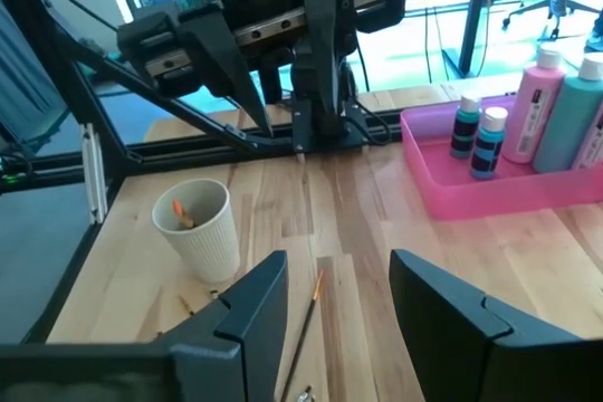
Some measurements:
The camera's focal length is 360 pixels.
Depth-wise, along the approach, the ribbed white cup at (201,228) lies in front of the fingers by 23.0 cm.
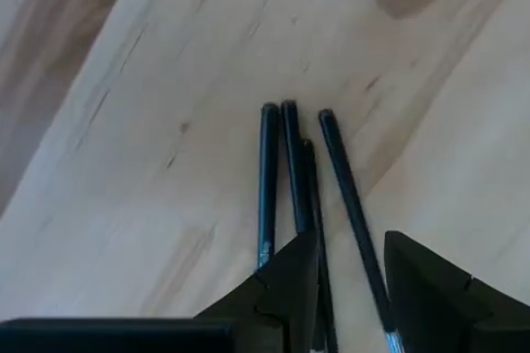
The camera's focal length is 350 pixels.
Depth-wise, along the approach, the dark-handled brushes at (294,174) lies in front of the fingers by 1.5 cm.
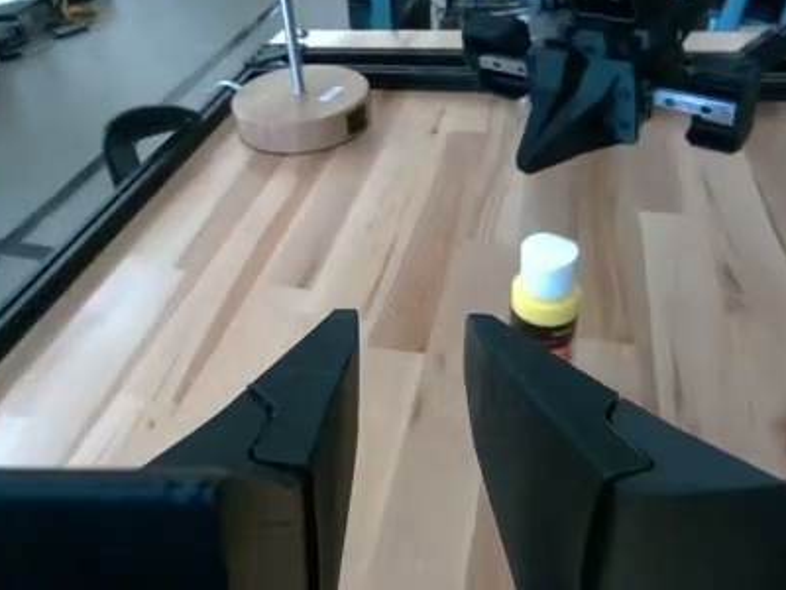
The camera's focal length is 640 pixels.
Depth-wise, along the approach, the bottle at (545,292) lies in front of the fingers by 18.5 cm.
